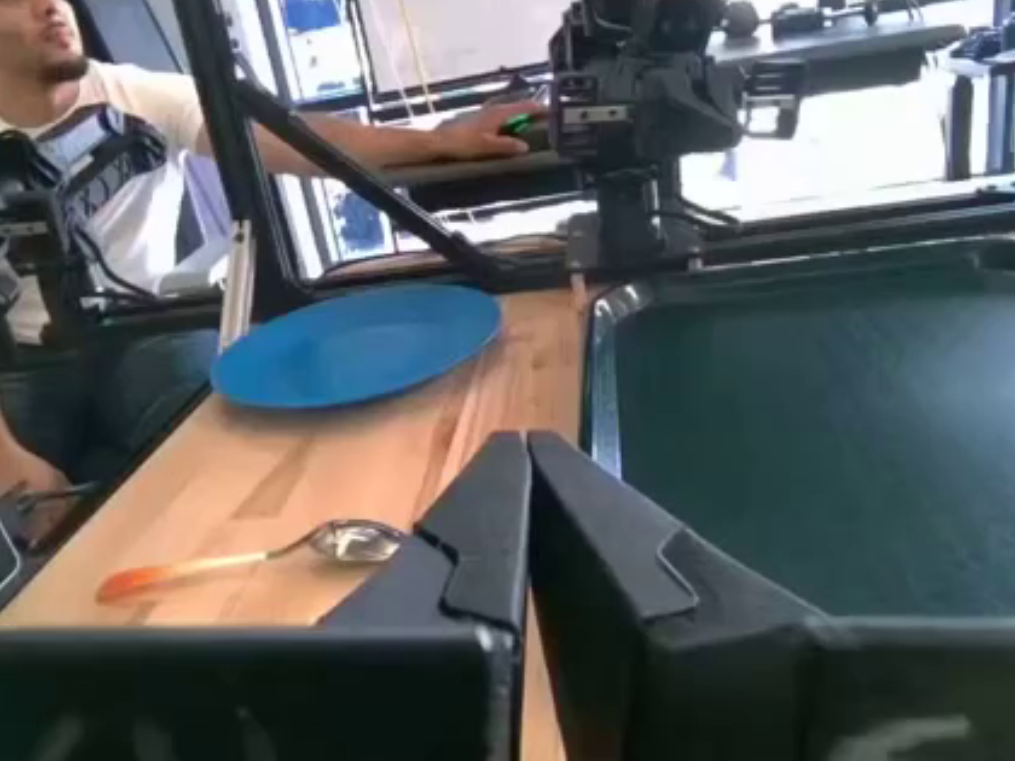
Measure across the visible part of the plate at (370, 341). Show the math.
Real size: about 23.9 cm
Edge pixels: (212, 384), (498, 312)
Size in pixels = sqrt((498 - 212)^2 + (384 - 312)^2) = 295 px
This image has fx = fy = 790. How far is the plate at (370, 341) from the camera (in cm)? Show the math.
Depth = focal length * real size / size in pixels = 790 * 23.9 / 295 = 64.0 cm
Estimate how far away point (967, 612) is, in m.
0.305
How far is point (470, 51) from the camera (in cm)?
323.7
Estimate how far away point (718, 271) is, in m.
0.654
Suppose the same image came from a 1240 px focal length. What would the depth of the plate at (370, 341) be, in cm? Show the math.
Depth = focal length * real size / size in pixels = 1240 * 23.9 / 295 = 100.5 cm
